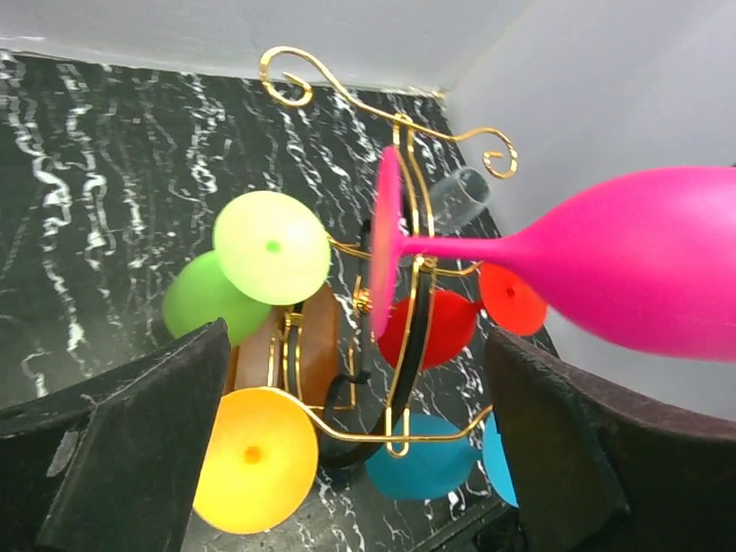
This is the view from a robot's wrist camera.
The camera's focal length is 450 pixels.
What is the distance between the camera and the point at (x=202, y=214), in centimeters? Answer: I'd estimate 56.7 cm.
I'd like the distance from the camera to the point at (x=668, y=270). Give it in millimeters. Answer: It's 157 mm away.
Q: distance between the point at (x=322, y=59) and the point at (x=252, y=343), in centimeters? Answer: About 50.9 cm.
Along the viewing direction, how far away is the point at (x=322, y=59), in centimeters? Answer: Roughly 75.6 cm from the viewpoint.
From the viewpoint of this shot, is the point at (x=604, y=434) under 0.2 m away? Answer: yes
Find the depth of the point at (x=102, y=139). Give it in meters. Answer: Depth: 0.539 m.
